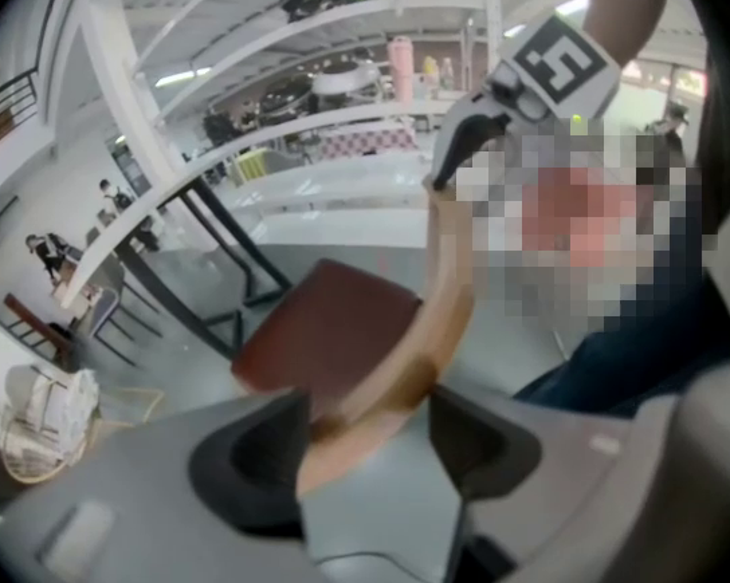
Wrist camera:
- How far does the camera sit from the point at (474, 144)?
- 6.9 inches
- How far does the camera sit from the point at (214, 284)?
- 49.5 inches
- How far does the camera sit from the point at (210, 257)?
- 58.6 inches
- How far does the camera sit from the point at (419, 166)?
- 40.9 inches
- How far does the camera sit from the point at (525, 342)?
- 28.0 inches
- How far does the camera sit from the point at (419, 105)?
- 23.7 inches
